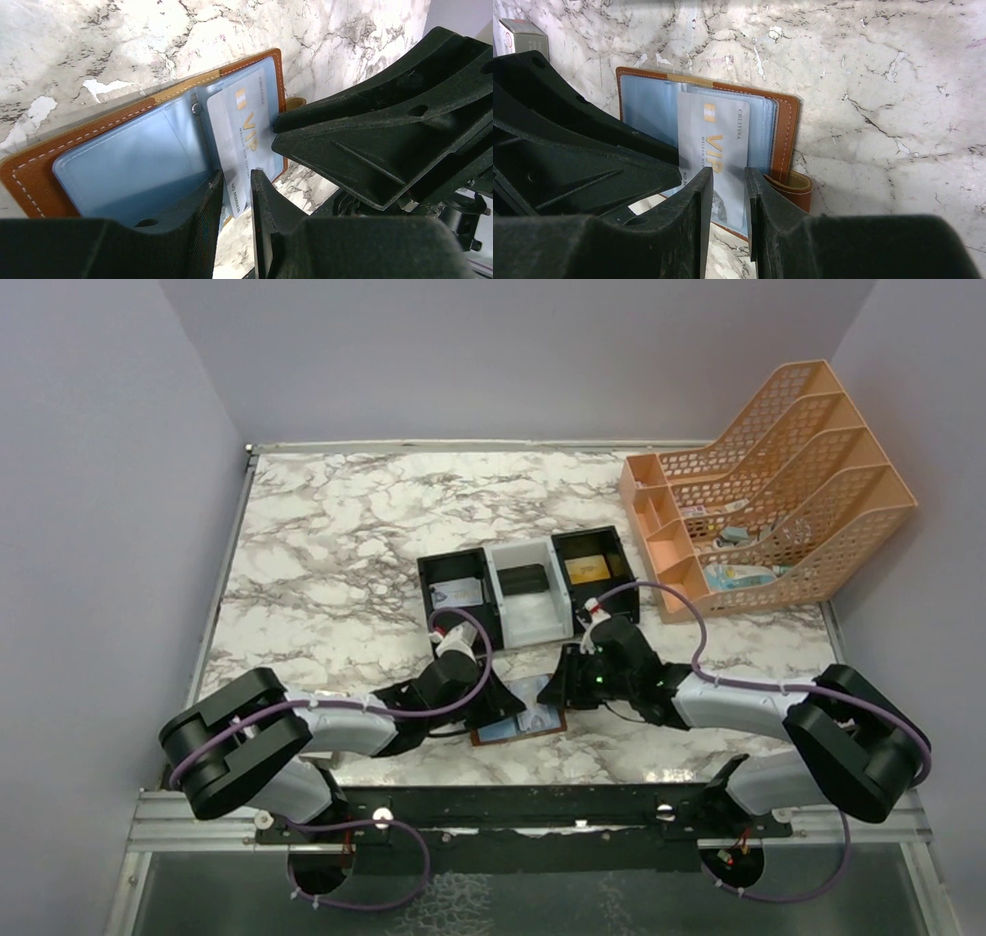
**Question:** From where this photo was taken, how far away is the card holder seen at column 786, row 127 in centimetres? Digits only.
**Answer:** 13

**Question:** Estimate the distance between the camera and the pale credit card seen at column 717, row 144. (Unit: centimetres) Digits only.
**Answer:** 16

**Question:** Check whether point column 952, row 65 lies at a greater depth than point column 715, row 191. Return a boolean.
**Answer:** false

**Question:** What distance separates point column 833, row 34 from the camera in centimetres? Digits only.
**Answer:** 11

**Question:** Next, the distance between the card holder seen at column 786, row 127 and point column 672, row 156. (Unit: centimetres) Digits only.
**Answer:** 9

